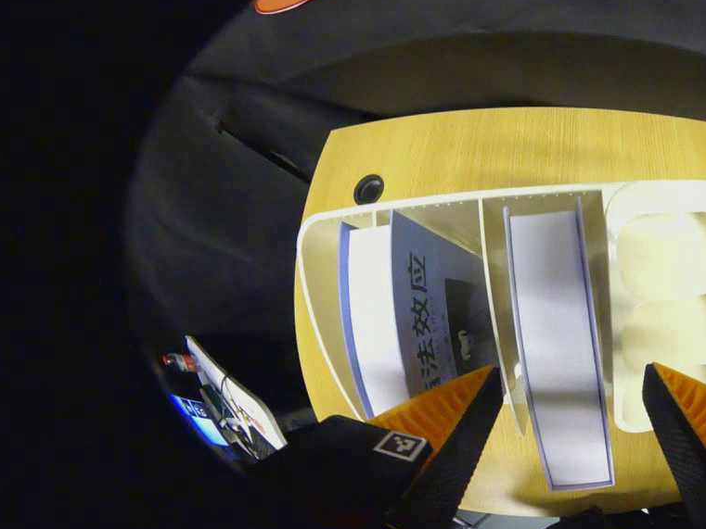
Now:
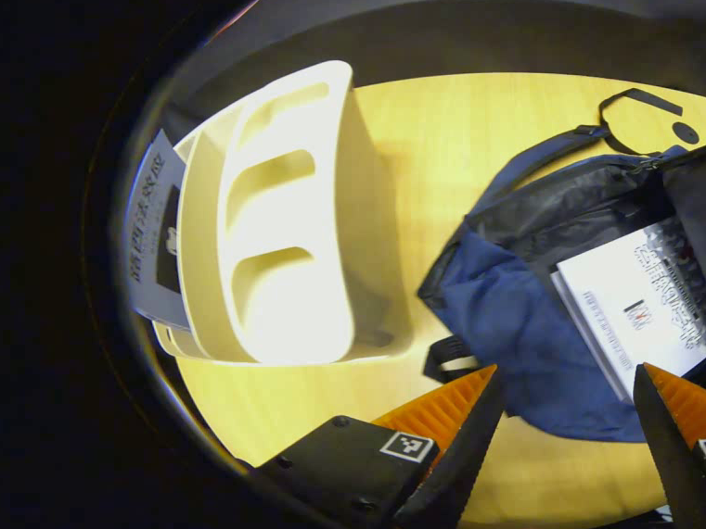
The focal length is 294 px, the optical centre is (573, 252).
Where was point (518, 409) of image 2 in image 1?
out of view
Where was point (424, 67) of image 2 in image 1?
[654, 102]
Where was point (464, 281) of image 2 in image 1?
out of view
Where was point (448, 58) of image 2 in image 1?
[682, 102]
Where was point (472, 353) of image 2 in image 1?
out of view
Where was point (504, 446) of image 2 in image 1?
hidden
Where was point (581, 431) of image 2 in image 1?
out of view
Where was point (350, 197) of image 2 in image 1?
out of view
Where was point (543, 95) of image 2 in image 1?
out of view
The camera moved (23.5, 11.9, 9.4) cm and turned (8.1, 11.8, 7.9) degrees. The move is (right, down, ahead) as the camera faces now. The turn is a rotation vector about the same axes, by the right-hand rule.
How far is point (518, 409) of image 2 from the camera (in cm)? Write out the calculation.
In image 1: out of view, so can't triangulate
Depth ≈ 22.8 cm
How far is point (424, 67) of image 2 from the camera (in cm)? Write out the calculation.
In image 1: (654, 102)
Lens distortion: too large to triangulate
Depth ≈ 32.2 cm
